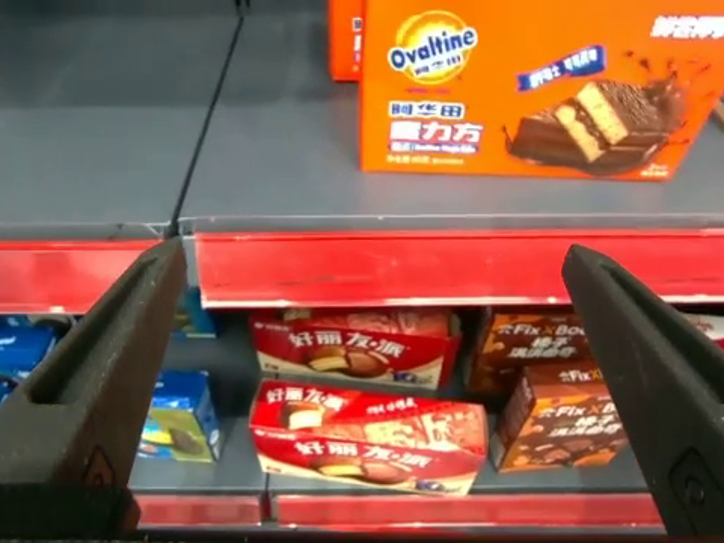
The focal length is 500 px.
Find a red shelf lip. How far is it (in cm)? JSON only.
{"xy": [712, 264], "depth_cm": 25.3}
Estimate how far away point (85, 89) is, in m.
0.352
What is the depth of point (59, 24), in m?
0.434
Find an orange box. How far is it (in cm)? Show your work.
Location: (548, 89)
Edges: (361, 90), (721, 90)
Apparent size = 721 - 361 = 360 px
True size ≈ 16.8 cm
Distance from the camera = focal length × true size / apparent size = 500 × 16.8 / 360 = 23.3 cm
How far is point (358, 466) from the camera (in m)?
0.515
